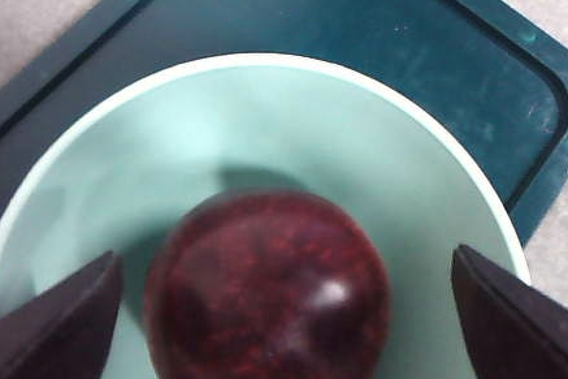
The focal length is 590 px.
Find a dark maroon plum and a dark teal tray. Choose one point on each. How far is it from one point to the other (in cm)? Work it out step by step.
Dark maroon plum: pixel (269, 305), depth ~ 12.9 cm
Dark teal tray: pixel (384, 5), depth ~ 22.4 cm
Difference in the image plane ~ 9.3 cm
Depth difference = 22.4 - 12.9 = 9.5 cm
Distance = sqrt(difference in the image plane**2 + depth difference**2) = sqrt(9.3**2 + 9.5**2) = 13.3 cm
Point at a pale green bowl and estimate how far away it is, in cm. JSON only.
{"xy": [255, 116], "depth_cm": 17.1}
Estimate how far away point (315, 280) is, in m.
0.132
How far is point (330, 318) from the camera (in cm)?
13.1
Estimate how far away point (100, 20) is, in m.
0.210
